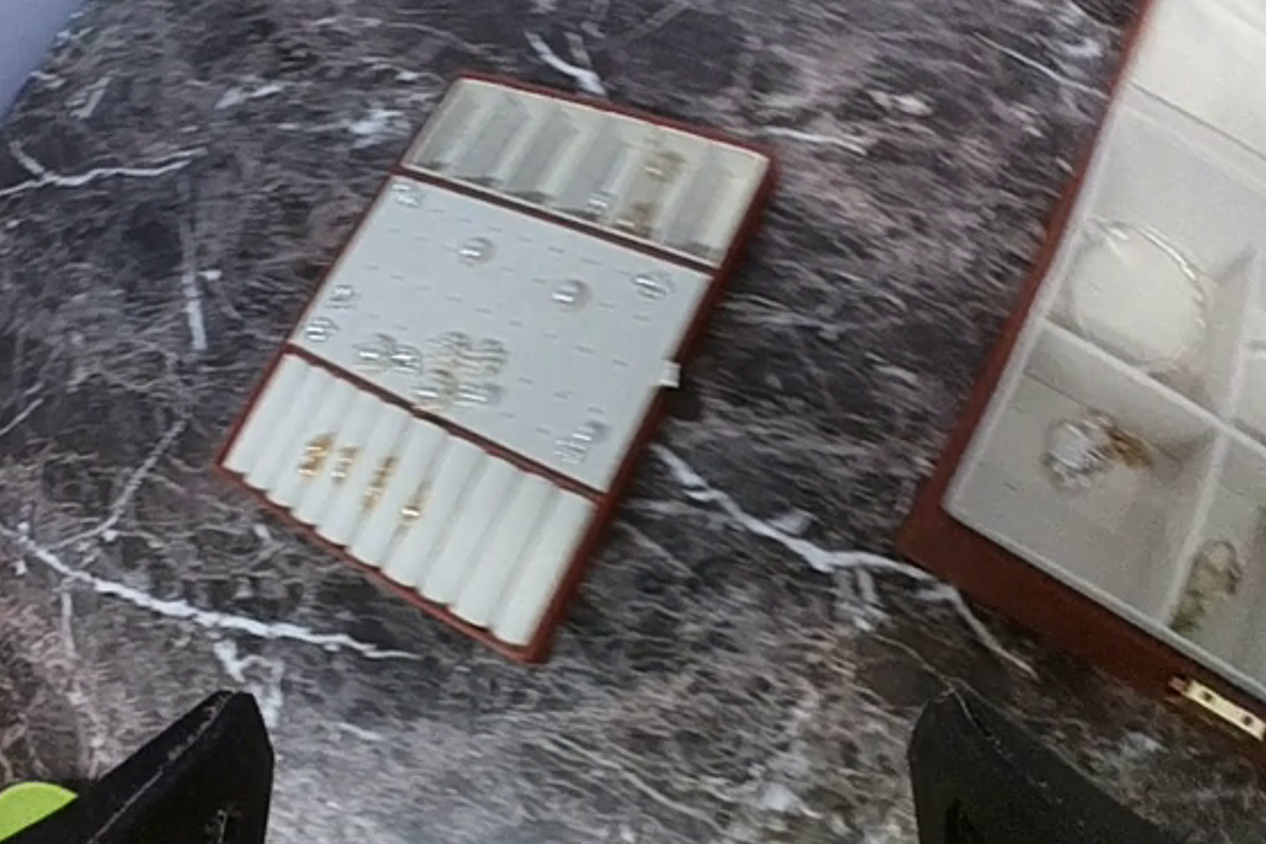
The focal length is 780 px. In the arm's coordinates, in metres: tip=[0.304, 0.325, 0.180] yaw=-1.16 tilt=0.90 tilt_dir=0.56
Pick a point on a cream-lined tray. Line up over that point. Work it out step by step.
Cream-lined tray: pixel (450, 418)
Where the gripper would land: (687, 711)
Error right in the image ≈ -0.079 m
Error up in the image ≈ 0.103 m
Image right, in the arm's axes = (cos(yaw), sin(yaw)) = (cos(-1.16), sin(-1.16)) = (0.399, -0.917)
Image up, in the arm's axes = (-sin(yaw), cos(yaw)) = (0.917, 0.399)
Move = error right * image right + error up * image up = -0.079 * (0.399, -0.917) + 0.103 * (0.917, 0.399) = (0.063, 0.114) m
Target = tip + move = (0.304, 0.325) + (0.063, 0.114) = (0.367, 0.439) m
Length of the move = sqrt(0.063^2 + 0.114^2) = 0.130 m
Lined up to begin with (within 0.02 m)? 0.130 >= 0.02, so no
